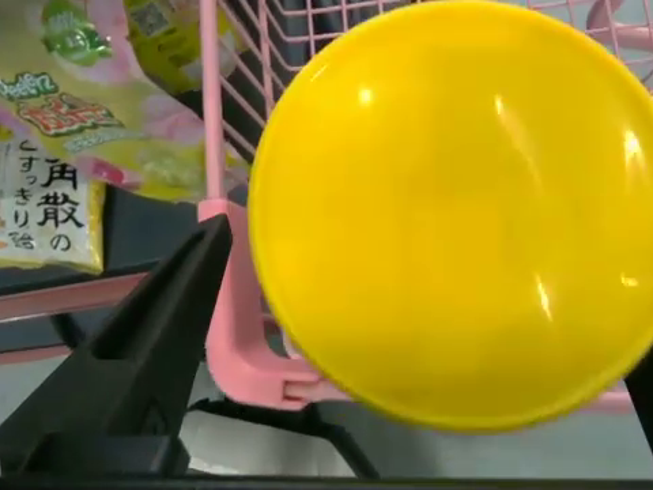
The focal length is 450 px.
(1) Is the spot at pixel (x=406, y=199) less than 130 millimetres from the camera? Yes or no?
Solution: yes
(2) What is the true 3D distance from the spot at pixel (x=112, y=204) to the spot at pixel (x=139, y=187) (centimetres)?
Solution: approximately 7.8 centimetres
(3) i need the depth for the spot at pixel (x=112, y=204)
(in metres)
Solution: approximately 0.454 metres
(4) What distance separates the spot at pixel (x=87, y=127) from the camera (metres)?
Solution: approximately 0.324 metres
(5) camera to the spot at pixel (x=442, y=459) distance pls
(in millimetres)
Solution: approximately 858 millimetres
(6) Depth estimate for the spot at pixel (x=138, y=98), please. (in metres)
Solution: approximately 0.278 metres
